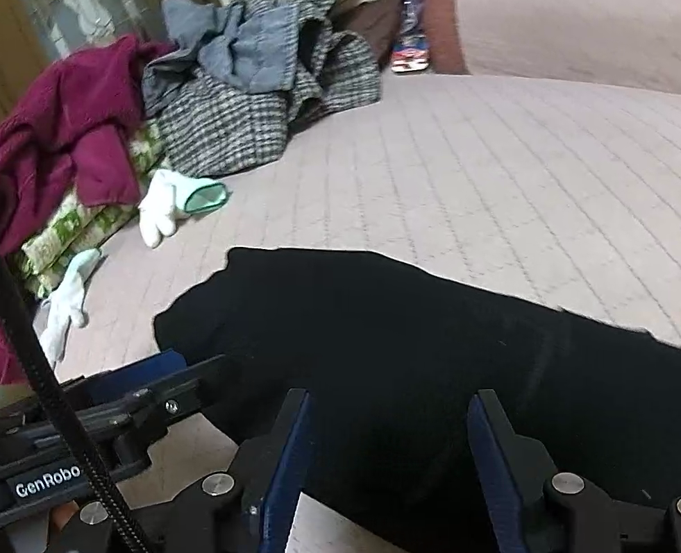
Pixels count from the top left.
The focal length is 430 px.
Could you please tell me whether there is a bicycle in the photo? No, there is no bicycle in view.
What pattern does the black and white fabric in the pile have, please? A checkered pattern
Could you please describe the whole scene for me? A black piece of fabric lies on a light, quilted-looking surface, with dark gripper jaws in front of it. Towards the upper left there is a pile of clothes and fabrics, including maroon, blue-grey and checkered pieces. A pair of white gloves lies near the pile.
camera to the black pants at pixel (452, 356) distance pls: 200 millimeters
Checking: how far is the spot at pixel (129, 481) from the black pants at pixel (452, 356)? 235 millimeters
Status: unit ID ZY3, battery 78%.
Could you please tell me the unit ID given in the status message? ZY3
